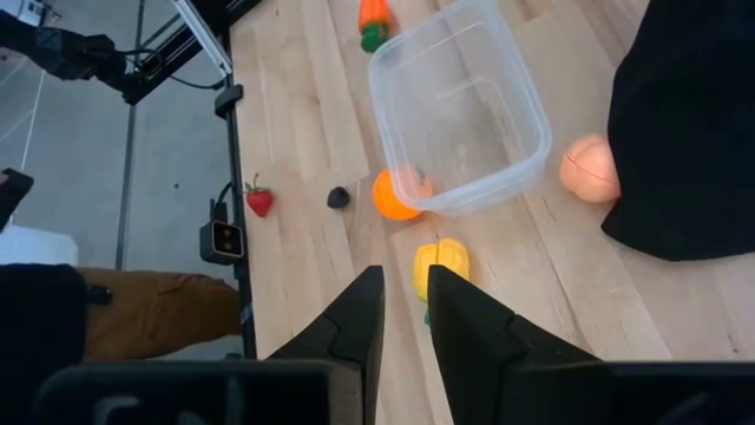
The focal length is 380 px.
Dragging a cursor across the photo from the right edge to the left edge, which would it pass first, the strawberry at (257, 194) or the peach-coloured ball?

the peach-coloured ball

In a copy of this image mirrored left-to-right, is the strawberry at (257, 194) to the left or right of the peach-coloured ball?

right

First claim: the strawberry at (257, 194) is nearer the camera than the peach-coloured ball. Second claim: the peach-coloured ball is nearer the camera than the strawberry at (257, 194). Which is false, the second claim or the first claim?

the first claim

